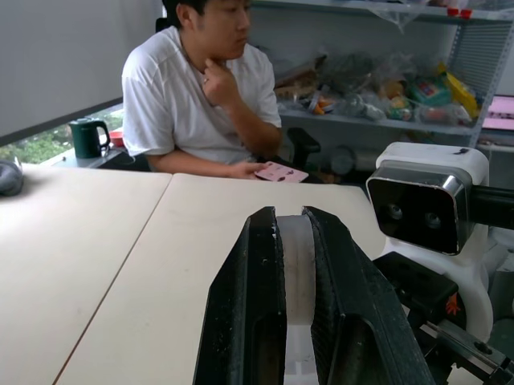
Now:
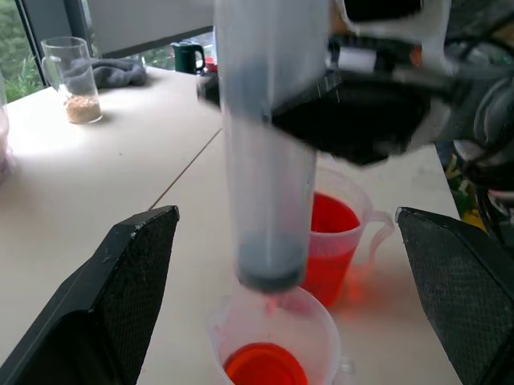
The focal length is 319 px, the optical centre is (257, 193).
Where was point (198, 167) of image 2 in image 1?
[101, 326]
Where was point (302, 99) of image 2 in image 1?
moved
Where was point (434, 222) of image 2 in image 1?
on the gripper
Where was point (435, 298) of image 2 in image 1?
on the gripper
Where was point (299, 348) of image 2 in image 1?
out of view
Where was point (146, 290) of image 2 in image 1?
on the gripper
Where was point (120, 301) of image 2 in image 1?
on the gripper
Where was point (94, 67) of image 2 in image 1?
out of view
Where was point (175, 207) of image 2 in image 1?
on the gripper
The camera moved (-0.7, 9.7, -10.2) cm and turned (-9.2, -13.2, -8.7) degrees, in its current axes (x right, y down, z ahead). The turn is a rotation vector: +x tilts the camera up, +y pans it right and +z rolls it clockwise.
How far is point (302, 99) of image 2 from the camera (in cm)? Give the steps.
Match in image 1: it moved, so can't triangulate
Estimated depth ≈ 11.9 cm
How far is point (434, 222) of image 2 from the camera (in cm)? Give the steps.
Match in image 1: it moves with the camera, so can't triangulate
Estimated depth ≈ 7.9 cm
